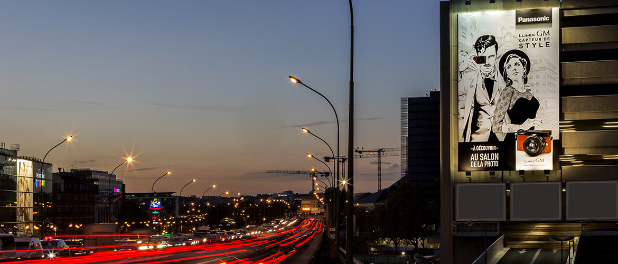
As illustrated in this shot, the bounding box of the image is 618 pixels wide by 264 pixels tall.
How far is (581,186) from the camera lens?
52844 mm

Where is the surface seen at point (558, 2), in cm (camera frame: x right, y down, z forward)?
(1979, -1028, 5344)

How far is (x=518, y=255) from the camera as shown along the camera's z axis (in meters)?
44.7

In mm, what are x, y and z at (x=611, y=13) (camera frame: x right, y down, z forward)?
(23428, -9187, 52219)

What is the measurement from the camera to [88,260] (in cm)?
4019

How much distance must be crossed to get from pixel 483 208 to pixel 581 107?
11160 millimetres

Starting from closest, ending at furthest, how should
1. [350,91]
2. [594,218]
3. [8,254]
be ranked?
1. [350,91]
2. [8,254]
3. [594,218]

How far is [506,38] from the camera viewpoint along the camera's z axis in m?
53.9

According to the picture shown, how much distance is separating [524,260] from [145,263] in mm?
23292

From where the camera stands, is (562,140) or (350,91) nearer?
(350,91)

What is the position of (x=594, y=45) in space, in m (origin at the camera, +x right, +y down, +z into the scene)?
(22.64, -6.85, 53.44)

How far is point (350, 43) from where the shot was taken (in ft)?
79.5

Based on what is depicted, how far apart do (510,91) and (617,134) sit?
9.04 meters

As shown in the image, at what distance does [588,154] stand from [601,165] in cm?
130

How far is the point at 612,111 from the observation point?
53.1 m

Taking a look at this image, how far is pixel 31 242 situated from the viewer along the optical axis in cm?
4594

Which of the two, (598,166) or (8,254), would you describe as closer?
(8,254)

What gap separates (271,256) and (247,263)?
41.1 ft

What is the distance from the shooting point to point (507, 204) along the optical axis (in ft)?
184

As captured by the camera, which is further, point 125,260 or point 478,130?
point 478,130

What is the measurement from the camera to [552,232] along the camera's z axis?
56.3 metres

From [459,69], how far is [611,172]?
1438cm

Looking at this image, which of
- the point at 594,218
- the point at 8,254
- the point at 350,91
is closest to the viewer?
the point at 350,91
